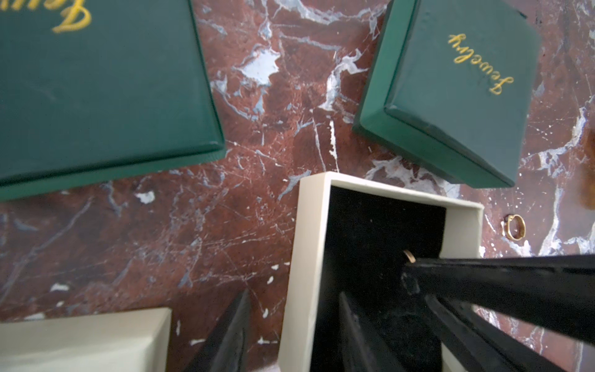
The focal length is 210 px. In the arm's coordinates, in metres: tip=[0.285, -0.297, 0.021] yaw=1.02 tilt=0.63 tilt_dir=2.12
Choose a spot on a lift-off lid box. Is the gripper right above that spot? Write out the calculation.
Lift-off lid box: pixel (309, 241)
Going straight down, the gripper lands at: (296, 303)
Gap right in the picture: about 0.002 m
Gap up in the picture: about 0.028 m
Picture right, in the arm's axes = (cos(yaw), sin(yaw)) = (cos(1.02), sin(1.02)) = (0.523, 0.852)
Picture up, in the arm's axes = (-sin(yaw), cos(yaw)) = (-0.852, 0.523)
Move = gap right * picture right + gap up * picture up = 0.002 * (0.523, 0.852) + 0.028 * (-0.852, 0.523) = (-0.023, 0.016) m
New position = tip + move = (0.285, -0.297) + (-0.023, 0.016) = (0.262, -0.281) m
Distance to move = sqrt((-0.023)^2 + 0.016^2) = 0.028 m
Lined up (within 0.02 m)? 0.028 >= 0.02, so no
